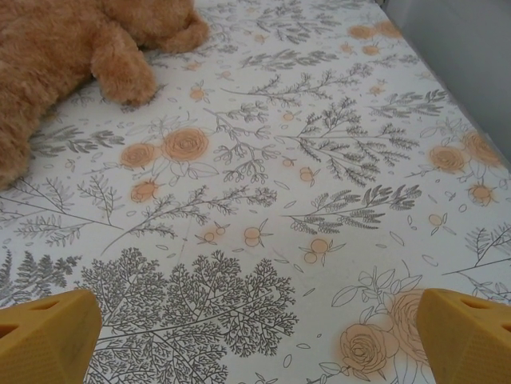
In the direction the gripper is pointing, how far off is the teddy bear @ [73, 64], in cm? About 23.6 cm
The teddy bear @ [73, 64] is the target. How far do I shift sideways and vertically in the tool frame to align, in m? 0.167 m to the left, then 0.050 m up
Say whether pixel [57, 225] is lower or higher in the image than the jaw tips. Higher
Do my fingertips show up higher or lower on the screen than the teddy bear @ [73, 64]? Lower
